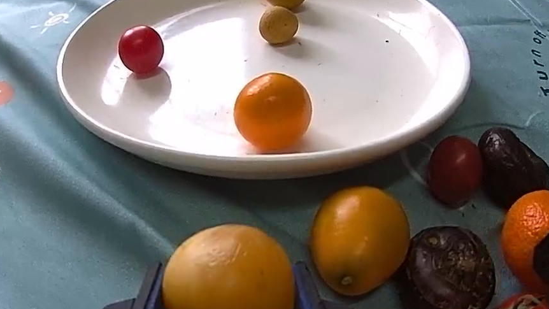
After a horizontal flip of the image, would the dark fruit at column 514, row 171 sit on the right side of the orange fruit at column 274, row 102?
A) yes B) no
B
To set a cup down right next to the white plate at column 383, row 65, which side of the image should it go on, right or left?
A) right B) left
A
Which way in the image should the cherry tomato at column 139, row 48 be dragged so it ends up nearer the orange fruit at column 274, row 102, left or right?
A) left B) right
B
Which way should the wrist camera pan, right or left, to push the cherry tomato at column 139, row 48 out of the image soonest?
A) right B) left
A
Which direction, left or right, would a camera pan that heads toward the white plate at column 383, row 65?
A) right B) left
A
